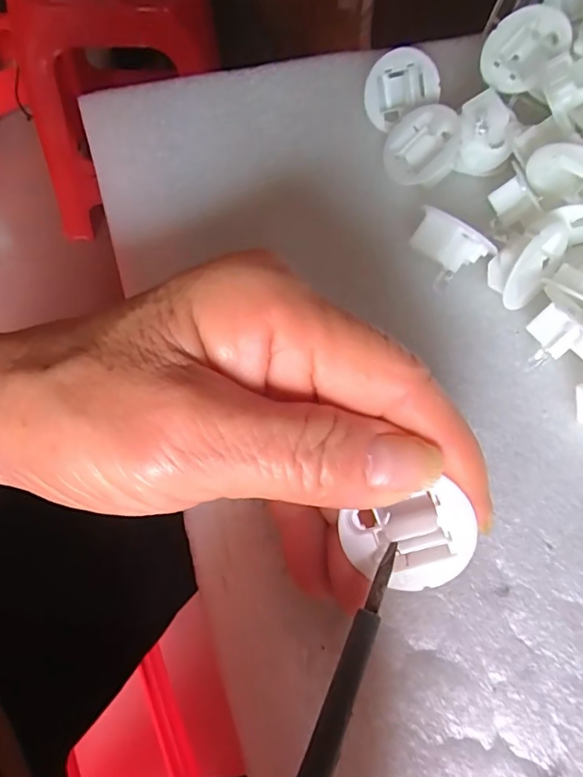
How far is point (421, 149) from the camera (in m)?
0.208
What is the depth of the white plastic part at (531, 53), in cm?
20.7
